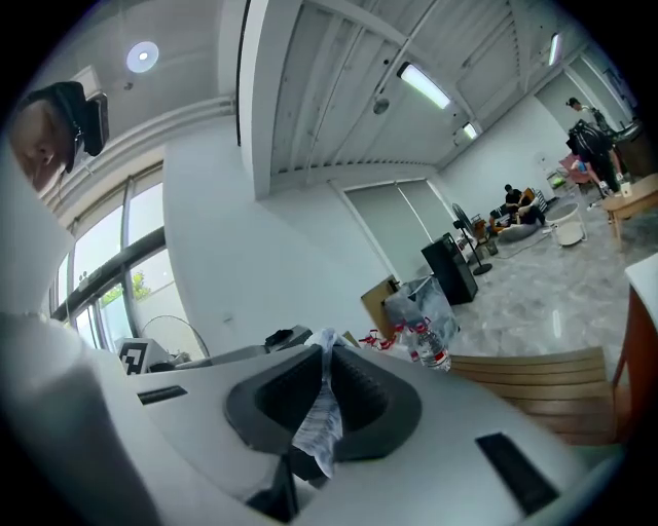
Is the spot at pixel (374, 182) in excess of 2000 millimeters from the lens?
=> Yep.
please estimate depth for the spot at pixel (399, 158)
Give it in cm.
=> That's 282.2 centimeters.
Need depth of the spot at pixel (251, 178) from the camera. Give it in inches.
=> About 58.7 inches from the camera.
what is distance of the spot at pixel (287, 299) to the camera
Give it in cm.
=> Roughly 153.6 centimeters.
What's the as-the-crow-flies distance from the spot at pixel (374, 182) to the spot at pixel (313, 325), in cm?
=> The distance is about 275.6 centimeters.
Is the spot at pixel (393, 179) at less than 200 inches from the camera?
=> Yep.
